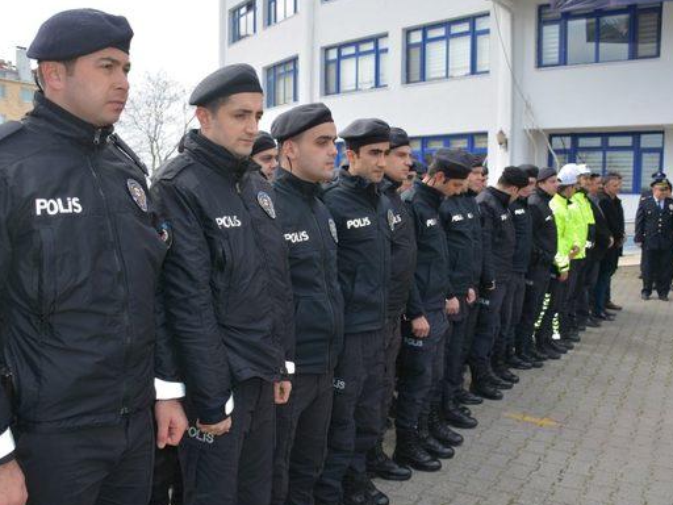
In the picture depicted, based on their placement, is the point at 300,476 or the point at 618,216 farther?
the point at 618,216

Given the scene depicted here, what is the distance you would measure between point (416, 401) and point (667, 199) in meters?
9.52

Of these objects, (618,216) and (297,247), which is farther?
(618,216)

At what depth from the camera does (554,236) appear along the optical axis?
7.76 m

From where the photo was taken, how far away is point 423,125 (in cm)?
2224

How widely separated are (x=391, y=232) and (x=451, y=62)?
18.8 m

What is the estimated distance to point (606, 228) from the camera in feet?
32.5

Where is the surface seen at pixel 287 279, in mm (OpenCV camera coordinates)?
(-212, 115, 2880)

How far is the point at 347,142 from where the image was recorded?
13.1 ft

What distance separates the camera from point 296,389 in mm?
3202

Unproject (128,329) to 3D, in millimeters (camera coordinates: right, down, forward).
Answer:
(-665, 245, 2127)

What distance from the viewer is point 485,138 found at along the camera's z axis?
21.0 metres

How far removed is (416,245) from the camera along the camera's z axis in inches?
175

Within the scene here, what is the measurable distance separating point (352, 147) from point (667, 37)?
58.3ft

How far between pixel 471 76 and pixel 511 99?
5.65 feet

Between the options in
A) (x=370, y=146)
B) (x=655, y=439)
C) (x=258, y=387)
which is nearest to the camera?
(x=258, y=387)

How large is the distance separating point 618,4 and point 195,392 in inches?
721

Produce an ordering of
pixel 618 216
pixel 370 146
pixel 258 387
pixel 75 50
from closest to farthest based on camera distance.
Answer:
pixel 75 50 → pixel 258 387 → pixel 370 146 → pixel 618 216

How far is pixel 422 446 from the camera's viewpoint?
487 cm

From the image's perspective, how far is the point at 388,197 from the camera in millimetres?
4247

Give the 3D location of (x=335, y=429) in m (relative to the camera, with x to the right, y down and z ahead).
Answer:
(0.00, 0.96, 3.64)

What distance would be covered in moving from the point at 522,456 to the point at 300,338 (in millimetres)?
2513

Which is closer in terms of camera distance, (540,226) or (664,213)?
(540,226)
